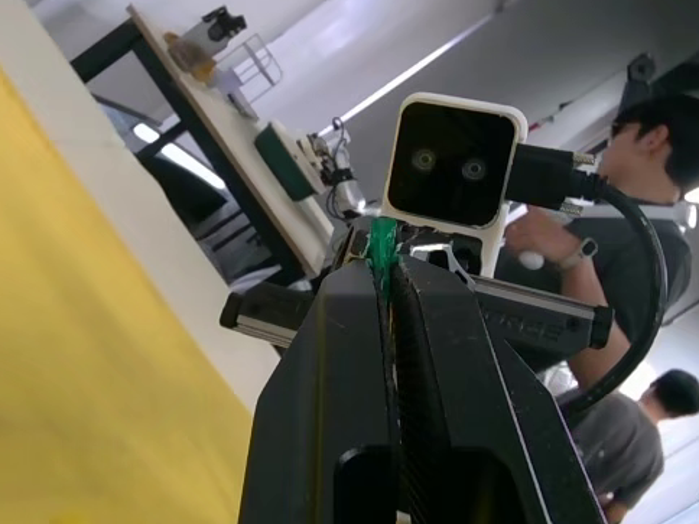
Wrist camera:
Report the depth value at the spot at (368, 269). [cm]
About 9.3 centimetres
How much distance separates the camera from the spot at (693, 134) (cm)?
About 100.4 centimetres
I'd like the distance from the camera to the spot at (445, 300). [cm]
About 7.8 centimetres
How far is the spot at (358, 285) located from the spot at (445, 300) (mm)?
About 13 millimetres
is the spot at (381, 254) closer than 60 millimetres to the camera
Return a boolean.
False
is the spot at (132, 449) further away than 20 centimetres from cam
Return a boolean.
True
